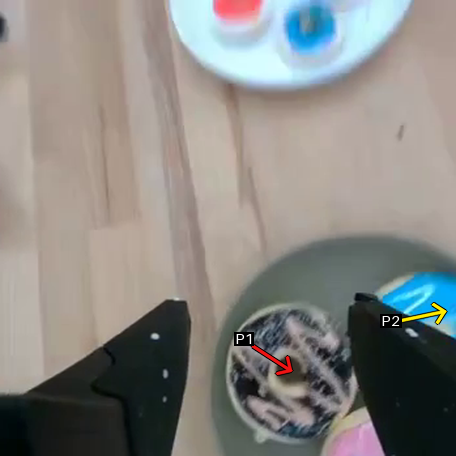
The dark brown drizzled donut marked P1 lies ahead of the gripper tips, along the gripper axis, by 11.4 centimeters.
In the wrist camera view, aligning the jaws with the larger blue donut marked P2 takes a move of 11.6 centimeters right and 7.2 centimeters down.
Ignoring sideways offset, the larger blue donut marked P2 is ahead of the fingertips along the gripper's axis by 12.0 centimeters.
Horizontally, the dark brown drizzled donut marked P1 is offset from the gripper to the right.
